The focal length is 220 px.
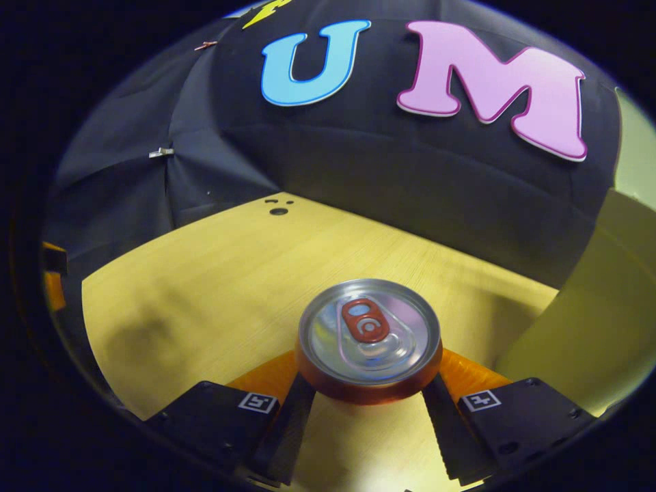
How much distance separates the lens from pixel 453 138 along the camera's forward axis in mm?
316

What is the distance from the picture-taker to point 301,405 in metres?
0.075

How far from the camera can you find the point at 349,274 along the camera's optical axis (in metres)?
0.394

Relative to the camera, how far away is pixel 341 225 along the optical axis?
586mm

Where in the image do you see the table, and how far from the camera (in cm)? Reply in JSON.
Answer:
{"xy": [215, 273], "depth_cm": 37.4}

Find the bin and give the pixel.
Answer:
(605, 321)

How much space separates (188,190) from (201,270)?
64.4 cm

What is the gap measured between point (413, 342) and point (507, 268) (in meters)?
0.513

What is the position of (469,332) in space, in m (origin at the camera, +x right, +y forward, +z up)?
(0.208, 0.258, -0.150)

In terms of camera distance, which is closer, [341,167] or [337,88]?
[337,88]

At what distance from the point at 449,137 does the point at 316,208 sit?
1.522ft

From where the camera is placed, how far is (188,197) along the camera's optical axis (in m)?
0.812

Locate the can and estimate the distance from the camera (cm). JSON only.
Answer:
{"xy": [369, 339], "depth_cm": 7.7}

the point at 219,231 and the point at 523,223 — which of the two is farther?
the point at 219,231

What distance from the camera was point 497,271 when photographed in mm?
400

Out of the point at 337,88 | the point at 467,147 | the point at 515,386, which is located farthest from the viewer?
the point at 337,88

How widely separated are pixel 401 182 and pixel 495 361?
445 mm

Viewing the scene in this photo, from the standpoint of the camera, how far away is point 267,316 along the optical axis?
294mm

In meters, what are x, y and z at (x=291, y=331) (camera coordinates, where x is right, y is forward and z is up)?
(-0.053, 0.273, -0.127)

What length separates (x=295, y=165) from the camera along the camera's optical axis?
25.37 inches
